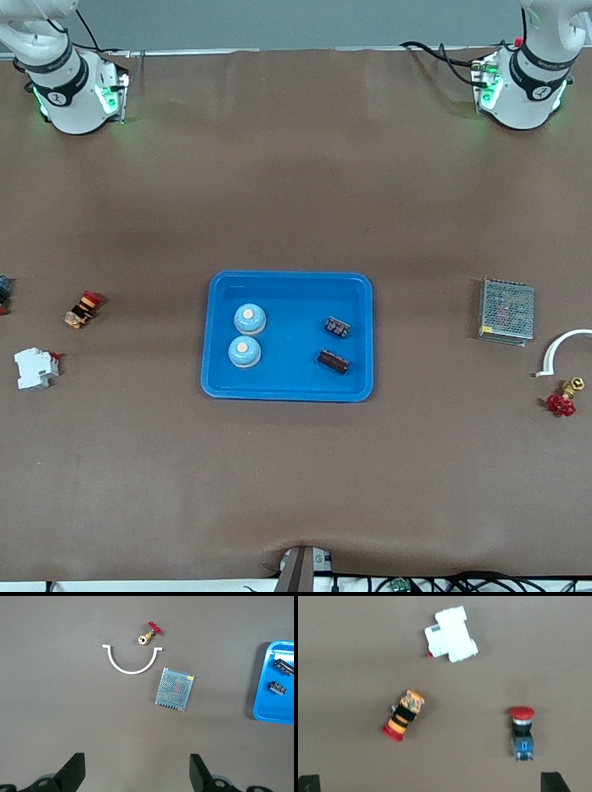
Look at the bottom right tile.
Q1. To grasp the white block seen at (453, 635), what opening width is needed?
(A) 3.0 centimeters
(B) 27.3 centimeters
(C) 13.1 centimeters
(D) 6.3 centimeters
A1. D

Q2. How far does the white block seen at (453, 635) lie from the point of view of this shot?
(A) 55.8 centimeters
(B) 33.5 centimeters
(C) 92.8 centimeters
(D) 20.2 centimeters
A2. A

